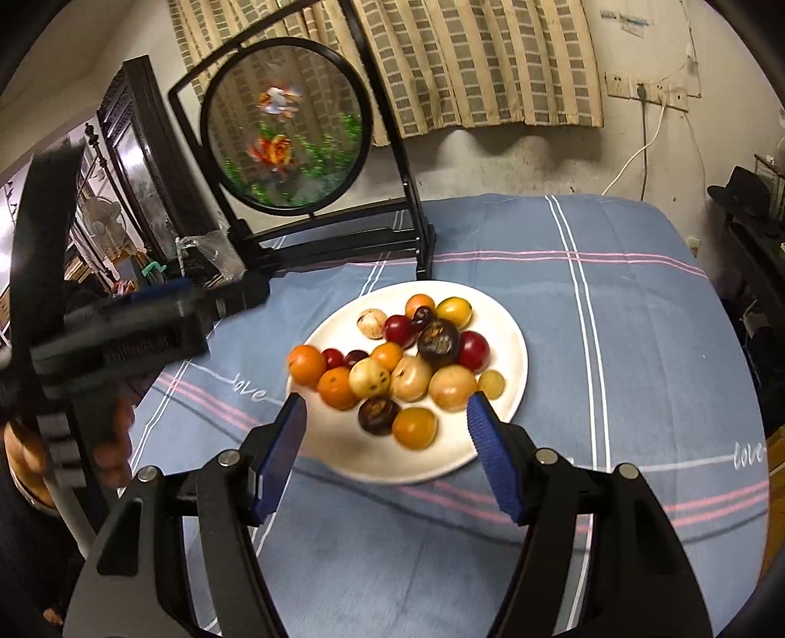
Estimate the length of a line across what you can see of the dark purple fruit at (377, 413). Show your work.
Real size ≈ 3.7 cm
Edge pixels: (370, 434), (383, 397)
Size in the image = sqrt((383 - 370)^2 + (434 - 397)^2) = 39 px
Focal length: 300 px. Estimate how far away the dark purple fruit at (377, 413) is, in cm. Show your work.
Depth = focal length * real size / size in the image = 300 * 3.7 / 39 = 28.5 cm
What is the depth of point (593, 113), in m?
0.529
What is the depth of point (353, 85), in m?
0.301
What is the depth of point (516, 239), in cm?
42.0
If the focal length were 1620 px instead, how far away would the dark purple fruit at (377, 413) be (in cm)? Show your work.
Depth = focal length * real size / size in the image = 1620 * 3.7 / 39 = 153.7 cm
